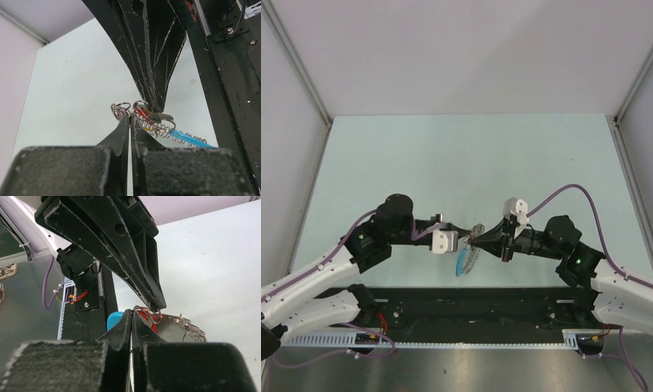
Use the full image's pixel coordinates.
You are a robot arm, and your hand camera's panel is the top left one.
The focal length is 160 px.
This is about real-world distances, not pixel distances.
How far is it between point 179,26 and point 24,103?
74.9 centimetres

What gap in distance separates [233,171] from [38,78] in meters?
0.815

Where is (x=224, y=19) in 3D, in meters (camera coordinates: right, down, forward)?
(0.221, -0.189, 0.374)

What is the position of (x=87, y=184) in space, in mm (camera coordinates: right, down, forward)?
(-8, 16, 30)

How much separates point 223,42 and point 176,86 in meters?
0.147

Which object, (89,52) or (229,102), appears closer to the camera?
(229,102)

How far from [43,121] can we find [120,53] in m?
0.563

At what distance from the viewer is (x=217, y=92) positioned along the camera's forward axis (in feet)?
1.121

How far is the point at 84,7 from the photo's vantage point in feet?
2.319

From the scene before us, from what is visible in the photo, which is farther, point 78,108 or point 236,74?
point 78,108

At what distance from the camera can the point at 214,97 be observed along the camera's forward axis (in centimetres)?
34.1

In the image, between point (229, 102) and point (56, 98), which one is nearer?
point (229, 102)

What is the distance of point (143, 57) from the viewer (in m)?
0.123

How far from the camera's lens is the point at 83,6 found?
27.58 inches

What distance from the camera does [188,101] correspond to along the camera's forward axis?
361 mm

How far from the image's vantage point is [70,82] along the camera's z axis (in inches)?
23.07

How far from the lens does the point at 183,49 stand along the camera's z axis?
41.4cm
